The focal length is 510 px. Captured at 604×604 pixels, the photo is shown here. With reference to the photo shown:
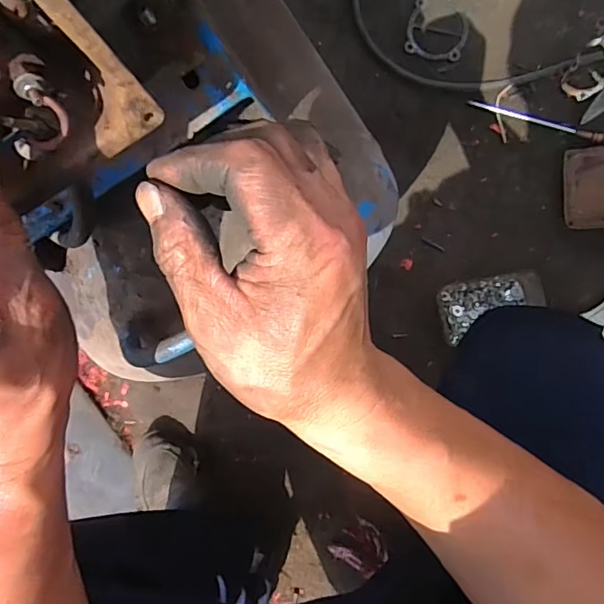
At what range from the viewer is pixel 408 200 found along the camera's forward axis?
0.707 metres

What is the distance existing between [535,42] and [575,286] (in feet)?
1.119

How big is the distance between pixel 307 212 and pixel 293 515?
2.117 ft

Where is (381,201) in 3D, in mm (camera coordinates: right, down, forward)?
(60, -76, 381)

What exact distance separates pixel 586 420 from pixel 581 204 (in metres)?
0.281

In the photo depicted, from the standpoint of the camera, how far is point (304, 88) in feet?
1.178

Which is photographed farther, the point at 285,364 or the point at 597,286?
the point at 597,286

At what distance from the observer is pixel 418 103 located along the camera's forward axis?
72.1 cm

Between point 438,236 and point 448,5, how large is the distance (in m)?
0.329

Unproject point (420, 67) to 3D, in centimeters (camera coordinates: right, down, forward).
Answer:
(16.8, -33.1, 71.6)

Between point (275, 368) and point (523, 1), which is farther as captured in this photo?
point (523, 1)

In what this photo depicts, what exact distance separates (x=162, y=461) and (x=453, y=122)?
618 millimetres

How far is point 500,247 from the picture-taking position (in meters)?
0.686

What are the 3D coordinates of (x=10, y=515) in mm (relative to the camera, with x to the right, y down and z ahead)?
(-122, 89, 218)

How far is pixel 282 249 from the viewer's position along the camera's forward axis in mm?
175

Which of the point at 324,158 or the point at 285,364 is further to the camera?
the point at 324,158

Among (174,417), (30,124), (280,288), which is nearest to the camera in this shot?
(280,288)

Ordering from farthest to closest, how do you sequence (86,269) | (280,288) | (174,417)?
(174,417) → (86,269) → (280,288)

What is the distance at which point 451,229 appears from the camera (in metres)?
0.696

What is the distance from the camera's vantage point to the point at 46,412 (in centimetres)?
21.0

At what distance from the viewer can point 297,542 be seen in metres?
0.722

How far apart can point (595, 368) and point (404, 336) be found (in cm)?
24.9

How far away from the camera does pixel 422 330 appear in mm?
701
